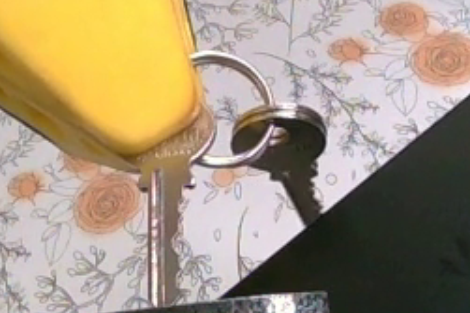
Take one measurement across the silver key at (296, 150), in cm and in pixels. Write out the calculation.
Physical span ≈ 1.4 cm
Endpoints: (270, 176), (325, 122)
Span in pixels = sqrt((325 - 270)^2 + (176 - 122)^2) = 77 px
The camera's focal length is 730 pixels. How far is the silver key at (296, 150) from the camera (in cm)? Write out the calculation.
Depth = focal length * physical span / span in pixels = 730 * 1.4 / 77 = 13.3 cm
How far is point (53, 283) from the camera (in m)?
0.375
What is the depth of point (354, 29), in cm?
43.4
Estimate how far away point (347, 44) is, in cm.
42.8
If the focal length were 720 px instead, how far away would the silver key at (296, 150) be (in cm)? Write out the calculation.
Depth = focal length * physical span / span in pixels = 720 * 1.4 / 77 = 13.1 cm
